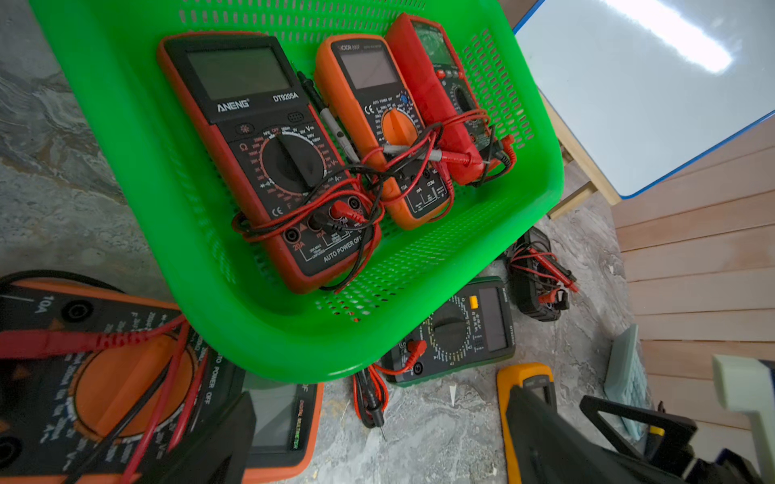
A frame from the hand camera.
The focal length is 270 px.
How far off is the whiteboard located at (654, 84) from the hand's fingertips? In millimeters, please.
450 millimeters away.

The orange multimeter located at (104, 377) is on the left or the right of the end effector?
Hmm, left.

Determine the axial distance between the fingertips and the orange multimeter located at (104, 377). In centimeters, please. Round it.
Something like 2 centimeters.

